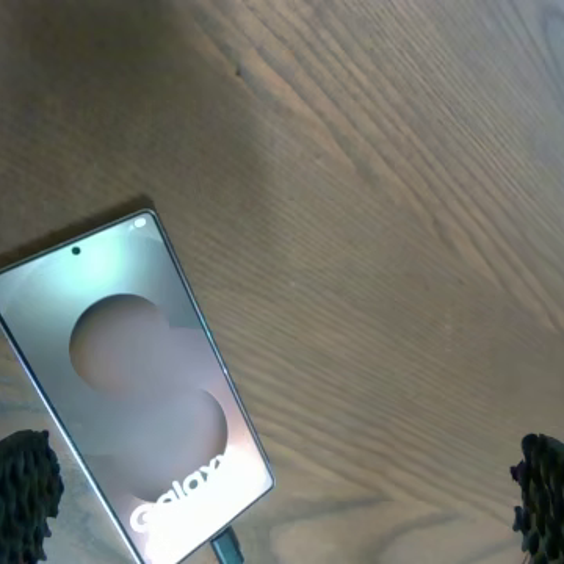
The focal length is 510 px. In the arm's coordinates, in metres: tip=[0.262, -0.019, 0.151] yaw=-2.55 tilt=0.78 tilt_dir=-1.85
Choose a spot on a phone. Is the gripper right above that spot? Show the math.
Phone: at (94, 304)
Spot straight below the gripper: (77, 363)
Error right in the picture ≈ 0.006 m
Error up in the picture ≈ 0.025 m
Picture right, in the arm's axes = (cos(yaw), sin(yaw)) = (cos(-2.55), sin(-2.55)) = (-0.830, -0.558)
Picture up, in the arm's axes = (-sin(yaw), cos(yaw)) = (0.558, -0.830)
Move = error right · picture right + error up · picture up = 0.006 · (-0.830, -0.558) + 0.025 · (0.558, -0.830) = (0.009, -0.024) m
New position = tip + move = (0.262, -0.019) + (0.009, -0.024) = (0.271, -0.043) m
Length of the move = √(0.009² + (-0.024)²) = 0.026 m
Lined up (within 0.02 m)? 0.026 ≥ 0.02, so no
